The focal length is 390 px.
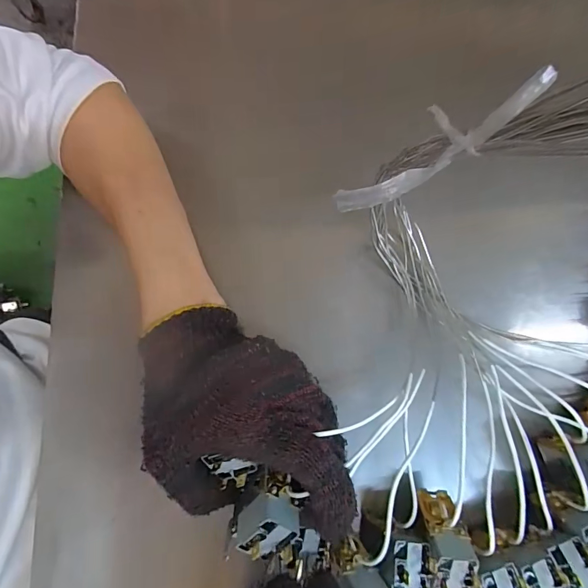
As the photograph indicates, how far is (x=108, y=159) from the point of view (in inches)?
11.14

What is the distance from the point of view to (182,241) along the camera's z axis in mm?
288

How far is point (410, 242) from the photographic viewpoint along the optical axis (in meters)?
0.316

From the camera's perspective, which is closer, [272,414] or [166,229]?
[272,414]

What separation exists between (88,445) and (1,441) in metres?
0.208

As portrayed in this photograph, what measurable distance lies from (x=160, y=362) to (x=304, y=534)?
0.129 m

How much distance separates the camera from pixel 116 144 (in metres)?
0.290

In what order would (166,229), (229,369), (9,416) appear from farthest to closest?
(9,416), (166,229), (229,369)

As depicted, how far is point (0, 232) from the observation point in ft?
3.660

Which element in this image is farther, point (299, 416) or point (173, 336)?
point (173, 336)

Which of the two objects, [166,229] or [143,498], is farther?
[143,498]

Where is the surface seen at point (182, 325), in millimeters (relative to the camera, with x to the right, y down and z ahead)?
(-72, 20, 254)

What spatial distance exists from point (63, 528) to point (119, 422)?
12.4 centimetres

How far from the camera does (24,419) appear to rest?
0.317 m

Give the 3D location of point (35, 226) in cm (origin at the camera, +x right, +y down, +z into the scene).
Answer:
(-75.0, -19.5, 114.4)

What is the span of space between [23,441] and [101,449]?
0.204 meters

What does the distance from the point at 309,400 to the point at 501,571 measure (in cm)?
14.3

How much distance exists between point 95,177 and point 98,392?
32.9 cm

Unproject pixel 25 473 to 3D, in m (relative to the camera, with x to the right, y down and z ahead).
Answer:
(-0.202, 0.135, 0.296)

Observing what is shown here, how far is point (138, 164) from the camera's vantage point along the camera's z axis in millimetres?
294

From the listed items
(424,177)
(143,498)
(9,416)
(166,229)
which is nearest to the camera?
(424,177)

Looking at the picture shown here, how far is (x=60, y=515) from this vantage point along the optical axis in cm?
45.3

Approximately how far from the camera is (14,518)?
0.927ft
